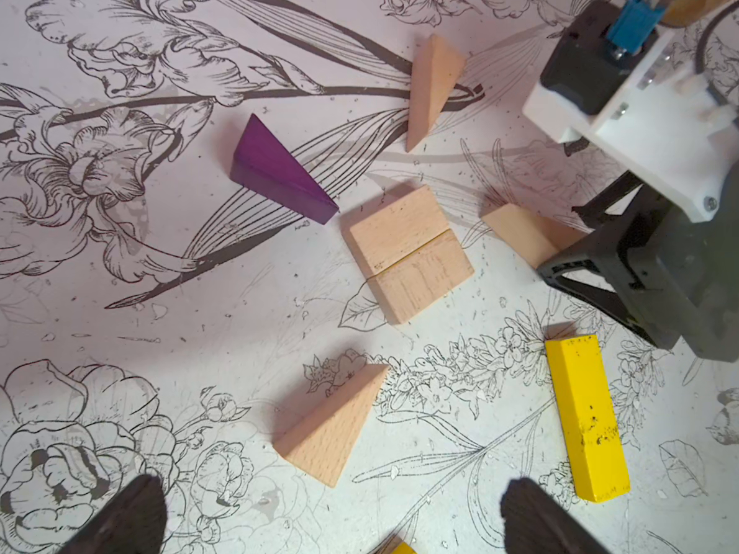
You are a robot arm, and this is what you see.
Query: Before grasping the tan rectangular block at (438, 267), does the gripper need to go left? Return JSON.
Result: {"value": false}
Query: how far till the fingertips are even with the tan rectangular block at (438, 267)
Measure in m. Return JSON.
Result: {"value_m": 0.157}
